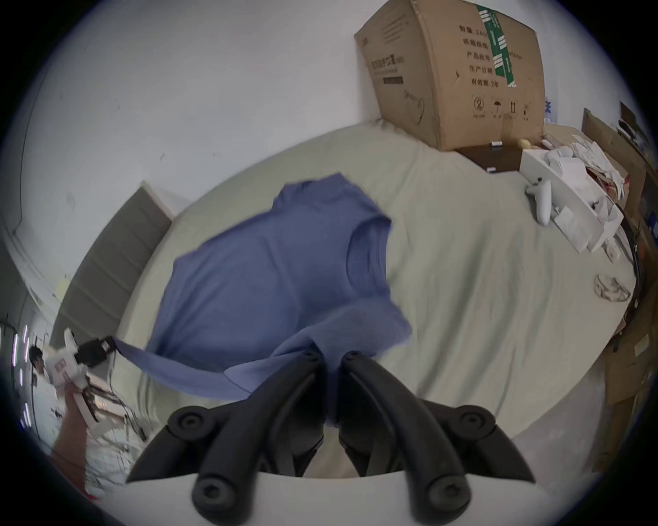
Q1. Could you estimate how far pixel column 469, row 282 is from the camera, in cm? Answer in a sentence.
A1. From the lens, pixel column 469, row 282 is about 21.5 centimeters away.

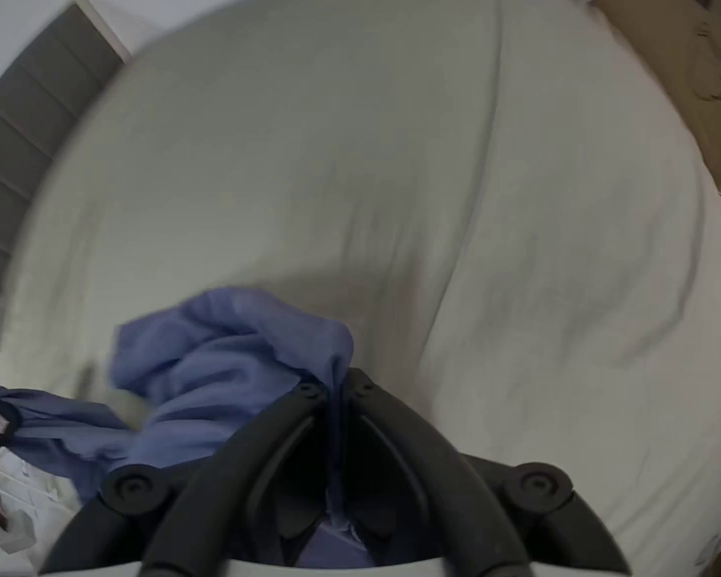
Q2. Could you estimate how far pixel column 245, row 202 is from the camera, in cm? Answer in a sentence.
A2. From the lens, pixel column 245, row 202 is about 23.4 centimeters away.

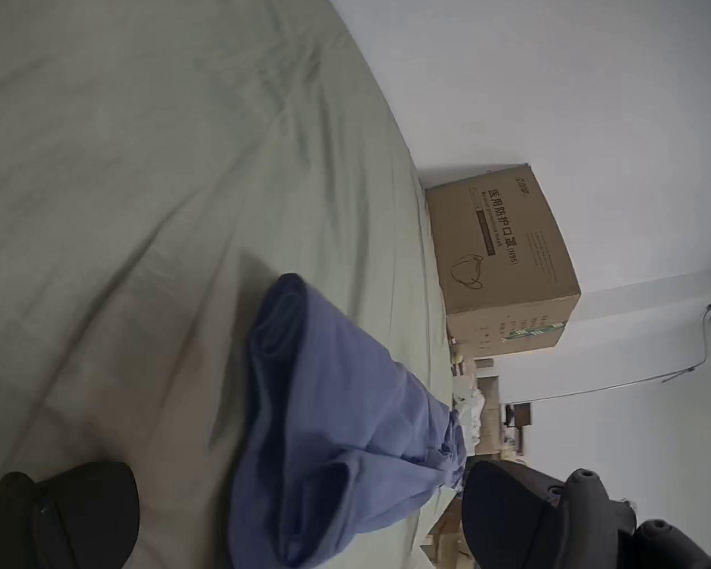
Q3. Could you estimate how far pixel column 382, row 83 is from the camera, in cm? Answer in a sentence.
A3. From the lens, pixel column 382, row 83 is about 92.2 centimeters away.

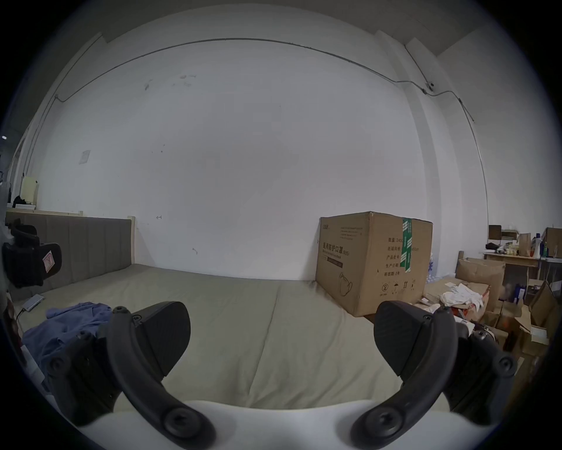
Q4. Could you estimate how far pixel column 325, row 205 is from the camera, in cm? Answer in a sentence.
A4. From the lens, pixel column 325, row 205 is about 125.9 centimeters away.

